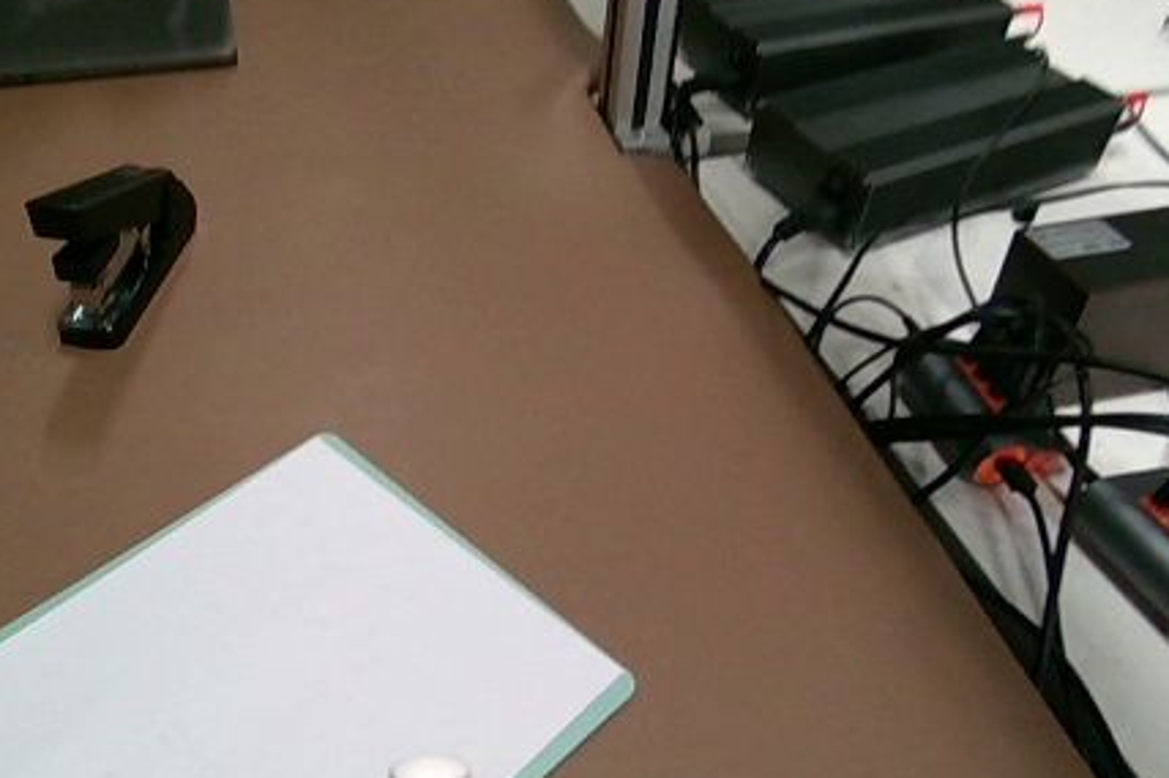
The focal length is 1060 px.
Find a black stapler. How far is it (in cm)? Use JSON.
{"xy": [121, 222], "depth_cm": 59.9}
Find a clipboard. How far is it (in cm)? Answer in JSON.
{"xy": [121, 771], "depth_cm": 43.1}
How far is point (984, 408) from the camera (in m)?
0.56
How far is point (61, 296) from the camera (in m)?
0.65
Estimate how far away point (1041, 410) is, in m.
0.55
